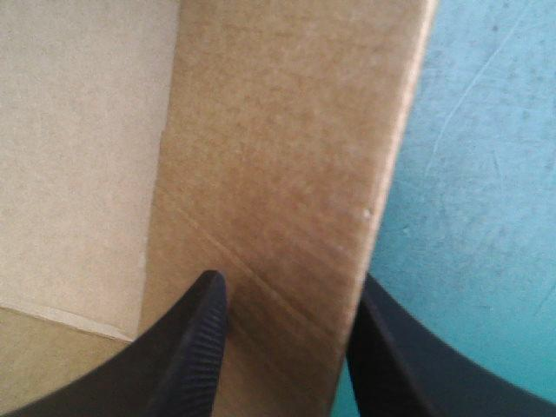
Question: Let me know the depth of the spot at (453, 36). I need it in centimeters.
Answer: 18.0 centimetres

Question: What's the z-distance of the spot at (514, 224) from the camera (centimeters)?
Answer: 18.7 centimetres

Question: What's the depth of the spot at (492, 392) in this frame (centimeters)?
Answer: 6.5 centimetres

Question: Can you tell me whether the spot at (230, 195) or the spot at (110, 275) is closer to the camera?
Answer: the spot at (230, 195)

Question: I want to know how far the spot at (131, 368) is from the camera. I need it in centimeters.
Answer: 7.3 centimetres

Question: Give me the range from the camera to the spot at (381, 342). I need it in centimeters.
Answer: 8.5 centimetres

